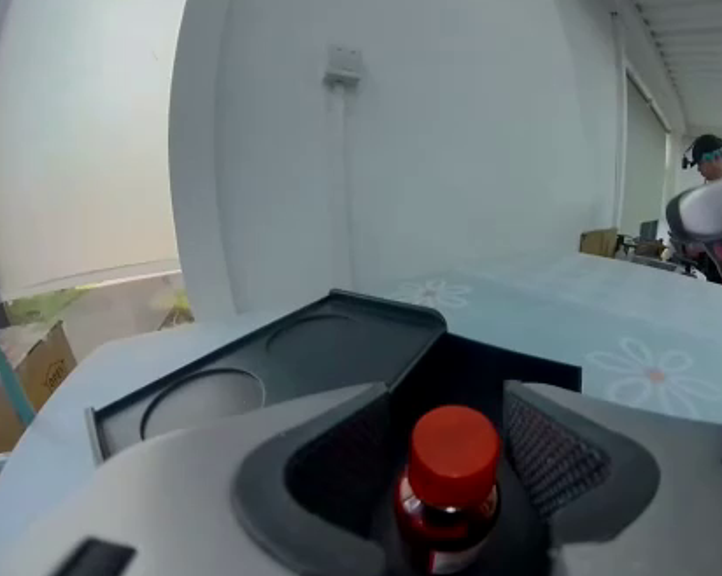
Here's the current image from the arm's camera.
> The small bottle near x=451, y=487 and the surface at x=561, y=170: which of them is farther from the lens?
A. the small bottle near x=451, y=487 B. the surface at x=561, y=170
B
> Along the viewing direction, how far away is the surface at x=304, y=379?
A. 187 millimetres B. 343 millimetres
A
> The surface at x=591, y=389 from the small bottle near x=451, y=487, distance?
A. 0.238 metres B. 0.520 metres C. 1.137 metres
A
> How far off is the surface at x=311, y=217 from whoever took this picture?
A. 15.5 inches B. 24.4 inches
B
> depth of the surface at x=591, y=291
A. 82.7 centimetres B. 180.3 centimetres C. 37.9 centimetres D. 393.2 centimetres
C
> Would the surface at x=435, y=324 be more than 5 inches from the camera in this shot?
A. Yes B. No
A
